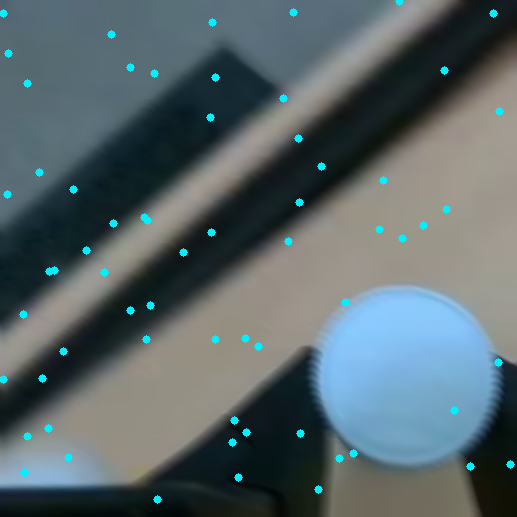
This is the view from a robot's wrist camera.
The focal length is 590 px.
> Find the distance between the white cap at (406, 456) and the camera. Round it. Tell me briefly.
Estimated at 8 cm.
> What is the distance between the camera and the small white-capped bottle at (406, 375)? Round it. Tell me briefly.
Maybe 8 cm.
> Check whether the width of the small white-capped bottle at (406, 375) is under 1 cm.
no
